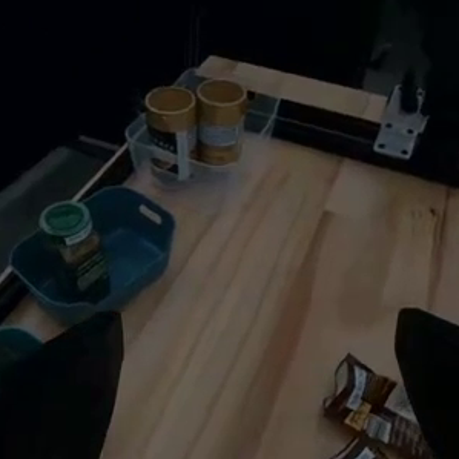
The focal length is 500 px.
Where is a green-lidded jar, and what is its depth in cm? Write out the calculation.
Position in the image: (82, 277)
Edges: (61, 201), (88, 301)
Size in pixels = sqrt((88 - 61)^2 + (301 - 201)^2) = 104 px
Physical size ≈ 10.1 cm
Distance = focal length * physical size / size in pixels = 500 * 10.1 / 104 = 48.6 cm
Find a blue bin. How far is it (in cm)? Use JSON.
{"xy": [132, 223], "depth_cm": 56.3}
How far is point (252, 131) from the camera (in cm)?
72.3
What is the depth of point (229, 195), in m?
0.63
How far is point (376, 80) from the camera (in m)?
2.36
